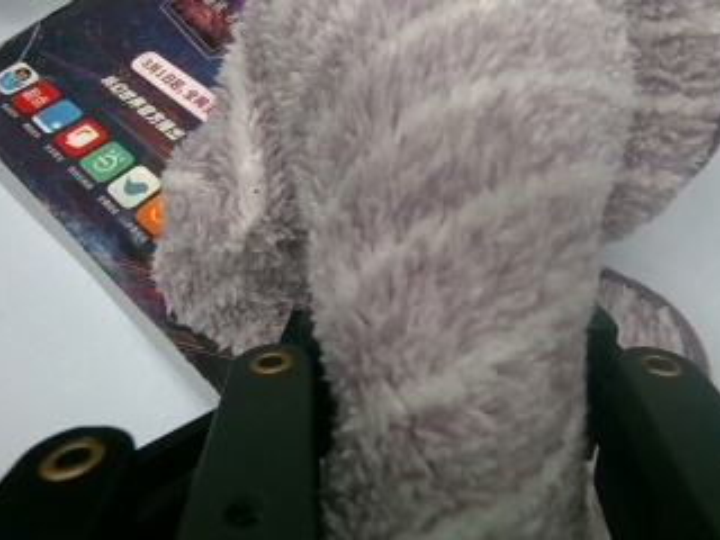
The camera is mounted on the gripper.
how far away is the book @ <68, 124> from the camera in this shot approx. 164 mm
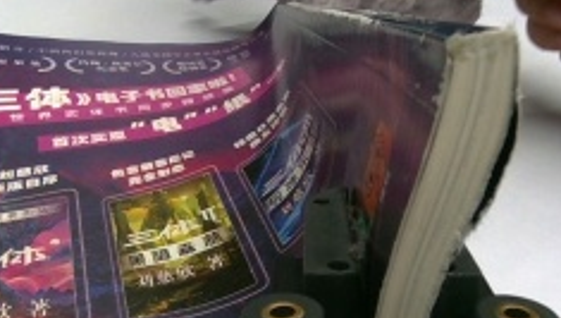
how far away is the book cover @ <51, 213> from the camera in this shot approx. 178 mm
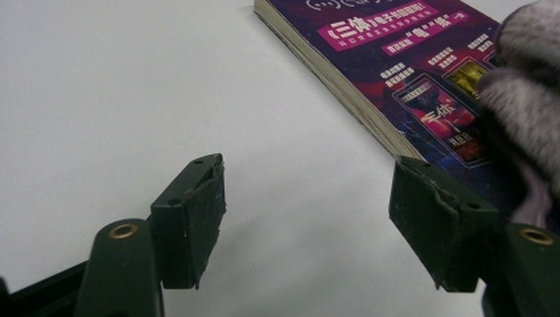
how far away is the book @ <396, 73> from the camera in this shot approx. 180 mm
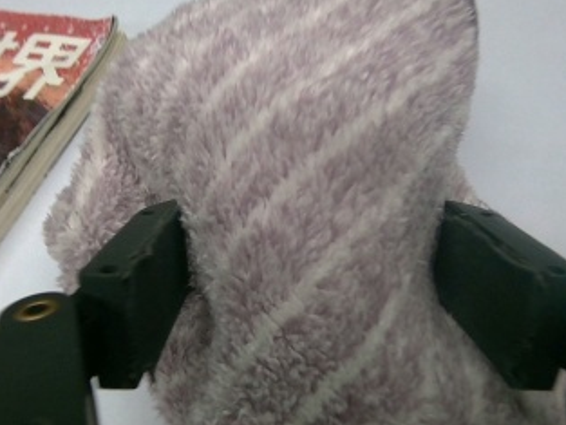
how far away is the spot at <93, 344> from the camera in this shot approx. 66 mm
